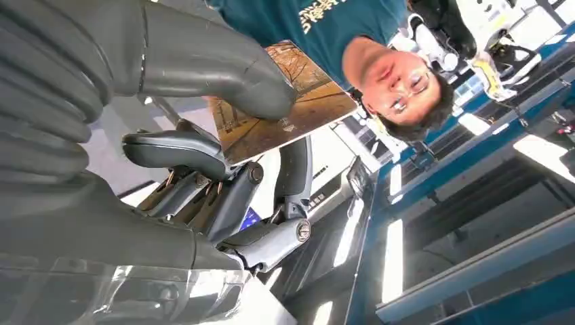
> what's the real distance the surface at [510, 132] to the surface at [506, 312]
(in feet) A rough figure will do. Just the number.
9
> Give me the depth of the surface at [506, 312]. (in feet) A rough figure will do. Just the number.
6
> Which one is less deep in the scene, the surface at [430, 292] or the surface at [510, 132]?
surface at [430, 292]
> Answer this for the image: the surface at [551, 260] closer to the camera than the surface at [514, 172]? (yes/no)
yes
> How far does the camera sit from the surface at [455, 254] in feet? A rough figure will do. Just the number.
10
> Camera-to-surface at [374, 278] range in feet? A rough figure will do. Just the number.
11
